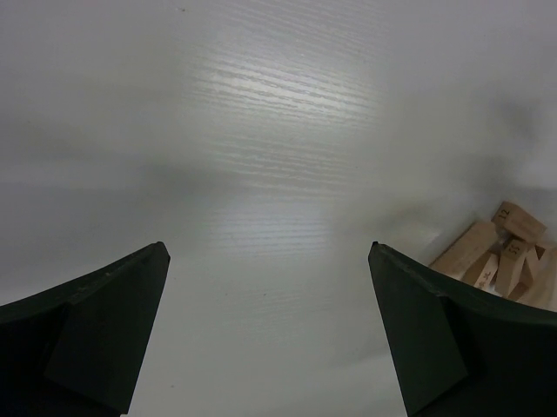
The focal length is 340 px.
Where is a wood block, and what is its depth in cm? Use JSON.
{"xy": [509, 217], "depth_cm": 33.3}
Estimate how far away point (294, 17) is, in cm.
19.5
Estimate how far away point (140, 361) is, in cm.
12.4
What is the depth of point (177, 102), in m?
0.187
